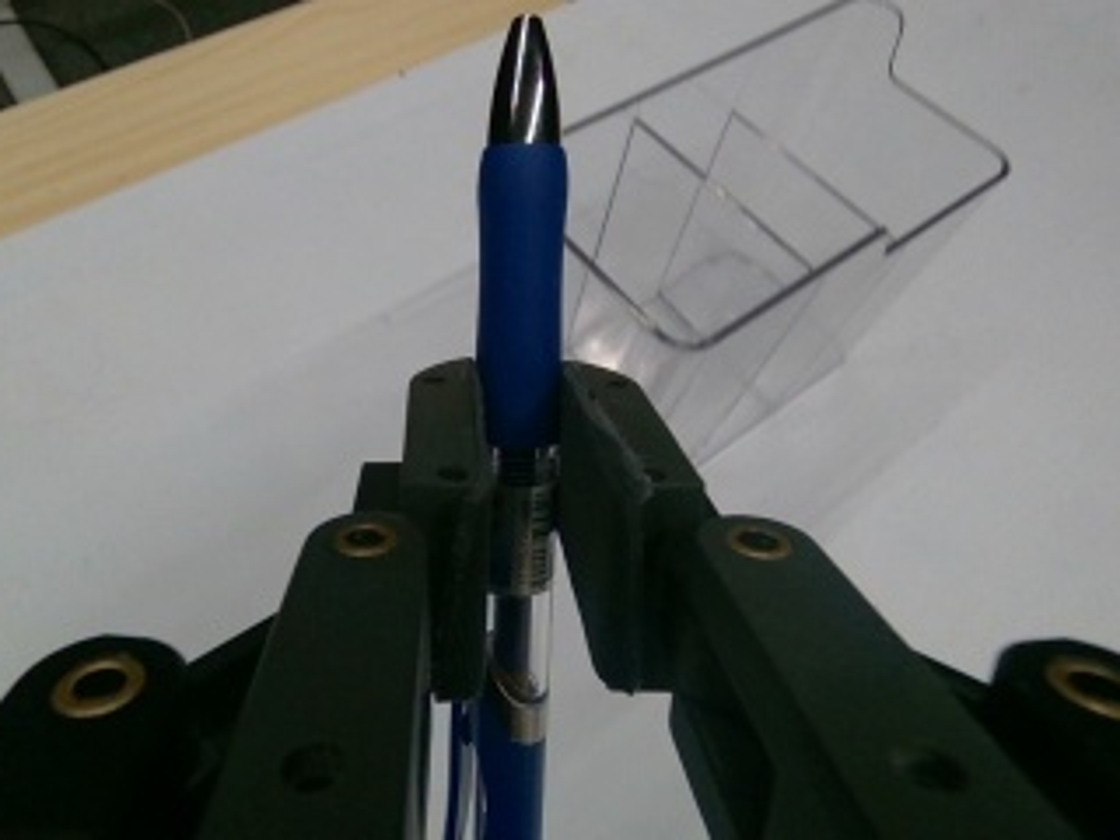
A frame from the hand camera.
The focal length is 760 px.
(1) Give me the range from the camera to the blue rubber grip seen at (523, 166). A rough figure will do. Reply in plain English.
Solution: In this image, the depth of the blue rubber grip seen at (523, 166) is roughly 9 cm.
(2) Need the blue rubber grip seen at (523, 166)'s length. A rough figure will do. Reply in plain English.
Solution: The span of the blue rubber grip seen at (523, 166) along its longest direction is 4 cm.
